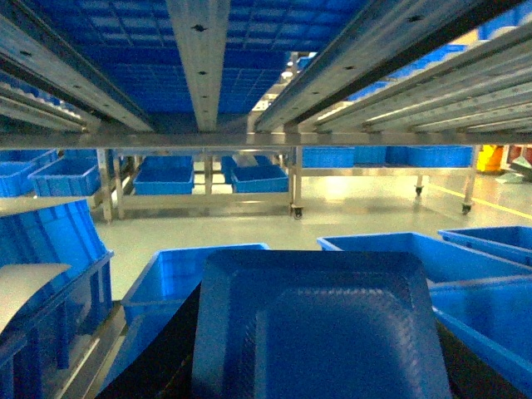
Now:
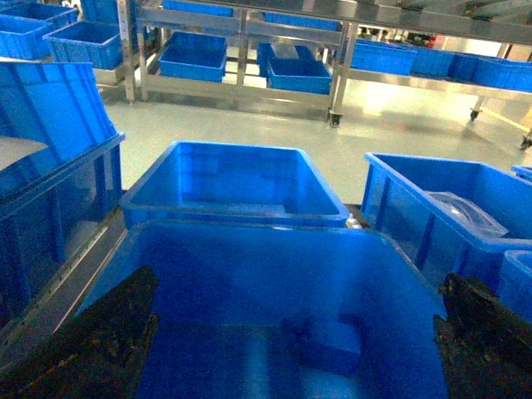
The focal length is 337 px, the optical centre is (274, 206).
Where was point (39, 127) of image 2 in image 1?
[53, 255]
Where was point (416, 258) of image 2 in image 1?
hidden
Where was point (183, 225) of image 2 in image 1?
[173, 312]
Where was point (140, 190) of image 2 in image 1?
[136, 292]
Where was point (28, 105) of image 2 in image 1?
[45, 239]
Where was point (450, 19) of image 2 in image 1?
[354, 136]
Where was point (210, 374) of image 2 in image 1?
out of view
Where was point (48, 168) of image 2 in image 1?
[60, 285]
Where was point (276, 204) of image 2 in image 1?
hidden
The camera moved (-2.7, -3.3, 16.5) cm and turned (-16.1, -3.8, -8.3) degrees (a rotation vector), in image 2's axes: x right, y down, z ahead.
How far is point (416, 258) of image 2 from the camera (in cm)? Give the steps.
In image 1: hidden, so can't triangulate
Estimated depth ≈ 62.3 cm
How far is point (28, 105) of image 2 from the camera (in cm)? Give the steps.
In image 1: (45, 239)
Lens distortion: small
With the camera's turn undone = (45, 239) rotated by (16.1, 3.8, 8.3) degrees = (76, 113)
Shift in x = 76 − 28 = 48 px
Pixels from centre = 76 − 274 = -198 px
Depth = (focal length × move right − pixels from centre × move ahead) / shift = (337 × (-2.7) − (-198) × 16.5) / 48 = (-909.9 − (-3267)) / 48 = 2357.1 / 48 = 49.1 cm
